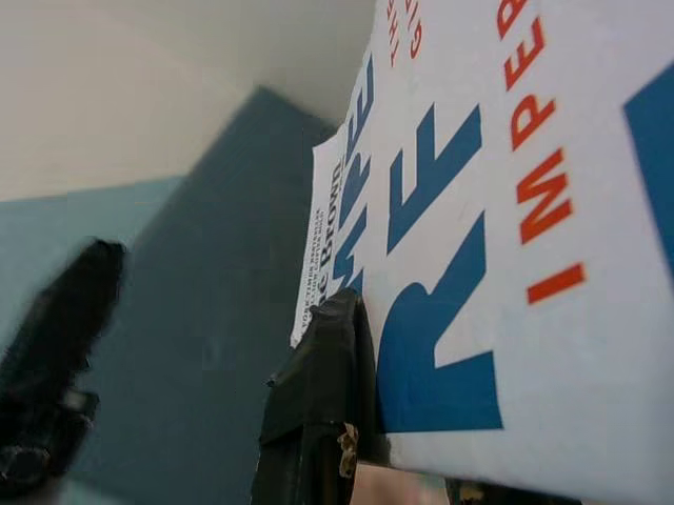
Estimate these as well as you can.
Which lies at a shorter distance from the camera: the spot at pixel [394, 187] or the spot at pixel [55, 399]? the spot at pixel [394, 187]
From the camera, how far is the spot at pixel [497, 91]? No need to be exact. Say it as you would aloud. seven centimetres
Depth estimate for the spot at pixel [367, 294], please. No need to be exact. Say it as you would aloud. eleven centimetres
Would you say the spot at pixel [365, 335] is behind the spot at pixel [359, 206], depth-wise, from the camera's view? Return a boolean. false
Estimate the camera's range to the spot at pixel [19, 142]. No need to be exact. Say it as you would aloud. eighty-five centimetres
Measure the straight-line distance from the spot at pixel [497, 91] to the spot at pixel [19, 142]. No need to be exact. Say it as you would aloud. one hundred three centimetres
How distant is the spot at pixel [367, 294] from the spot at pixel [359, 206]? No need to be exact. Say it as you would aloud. four centimetres
